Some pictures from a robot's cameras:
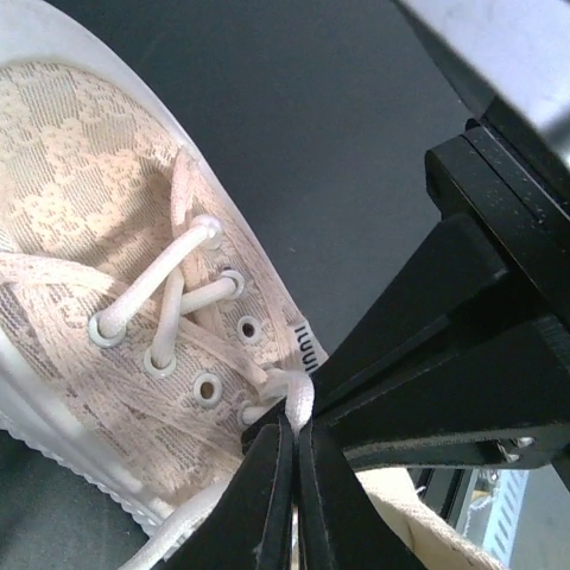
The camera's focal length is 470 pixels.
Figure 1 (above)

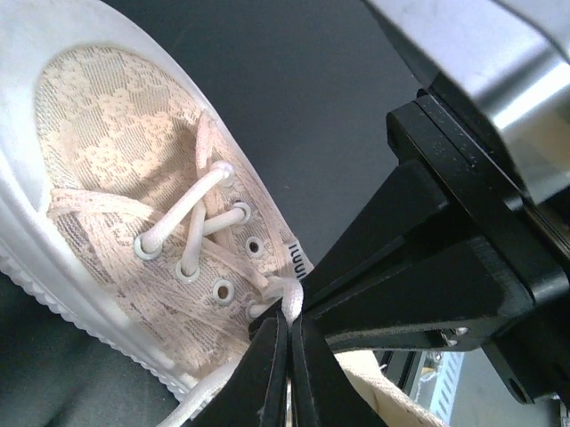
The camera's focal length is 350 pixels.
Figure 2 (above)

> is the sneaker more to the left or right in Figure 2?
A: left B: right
A
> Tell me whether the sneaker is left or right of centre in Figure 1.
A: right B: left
B
